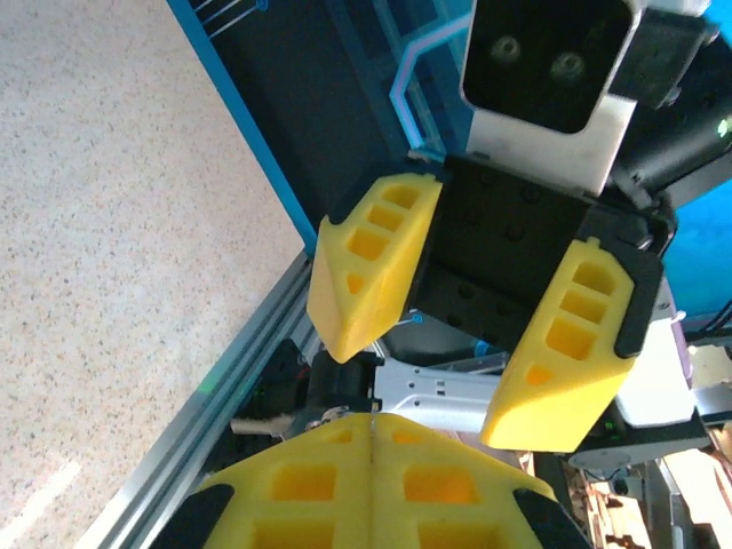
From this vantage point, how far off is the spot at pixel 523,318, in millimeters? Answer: Looks like 165 millimeters.
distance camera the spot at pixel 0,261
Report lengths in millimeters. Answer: Roughly 320 millimeters.
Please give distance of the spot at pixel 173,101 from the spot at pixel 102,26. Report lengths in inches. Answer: Roughly 3.7 inches in a straight line.
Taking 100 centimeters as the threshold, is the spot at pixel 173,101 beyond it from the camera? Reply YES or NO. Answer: NO
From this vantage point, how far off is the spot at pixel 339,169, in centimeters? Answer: 68.5 centimeters from the camera.
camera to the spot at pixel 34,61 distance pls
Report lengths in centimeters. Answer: Roughly 38.3 centimeters.
